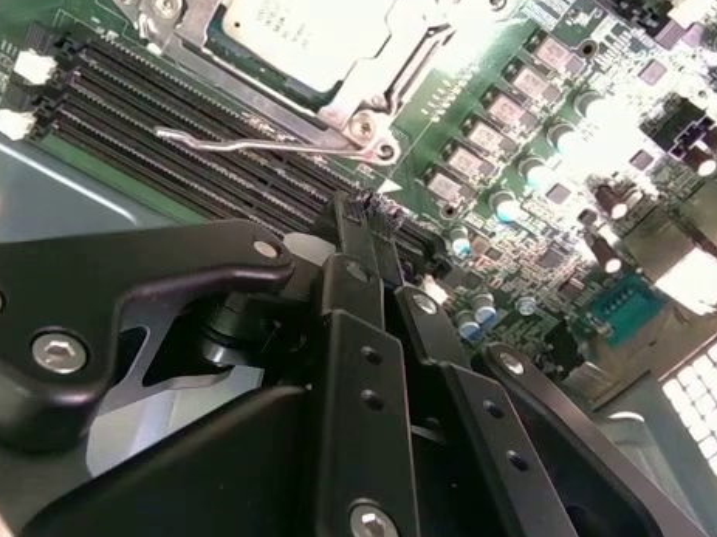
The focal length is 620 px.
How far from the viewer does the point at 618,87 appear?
196 millimetres

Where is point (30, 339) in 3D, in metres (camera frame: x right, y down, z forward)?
(-0.039, 0.008, 0.070)

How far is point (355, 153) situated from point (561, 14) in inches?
2.89

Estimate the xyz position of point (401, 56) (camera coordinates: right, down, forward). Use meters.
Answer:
(0.013, -0.063, 0.183)

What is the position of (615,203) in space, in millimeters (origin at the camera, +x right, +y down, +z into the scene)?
(83, -21, 206)

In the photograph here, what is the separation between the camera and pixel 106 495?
0.205 feet

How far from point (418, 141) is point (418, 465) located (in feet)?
0.440

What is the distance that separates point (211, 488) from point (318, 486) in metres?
0.013

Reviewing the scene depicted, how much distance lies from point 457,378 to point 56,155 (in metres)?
0.163

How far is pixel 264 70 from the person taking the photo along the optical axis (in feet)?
0.609

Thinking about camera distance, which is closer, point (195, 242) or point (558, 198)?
point (195, 242)

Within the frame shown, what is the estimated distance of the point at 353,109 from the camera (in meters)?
0.190

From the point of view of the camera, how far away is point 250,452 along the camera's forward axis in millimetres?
77

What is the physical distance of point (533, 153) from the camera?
0.680 ft

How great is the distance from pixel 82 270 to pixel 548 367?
0.206 m

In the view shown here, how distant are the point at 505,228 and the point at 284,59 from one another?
98 mm

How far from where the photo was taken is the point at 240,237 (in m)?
0.114

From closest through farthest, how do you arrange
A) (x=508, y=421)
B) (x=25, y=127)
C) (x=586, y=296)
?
(x=508, y=421) → (x=25, y=127) → (x=586, y=296)

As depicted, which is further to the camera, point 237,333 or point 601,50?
point 601,50

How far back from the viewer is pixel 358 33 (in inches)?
6.97

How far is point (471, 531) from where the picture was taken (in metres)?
0.081

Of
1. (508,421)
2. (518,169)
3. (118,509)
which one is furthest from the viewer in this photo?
(518,169)

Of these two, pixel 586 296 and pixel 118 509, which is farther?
pixel 586 296
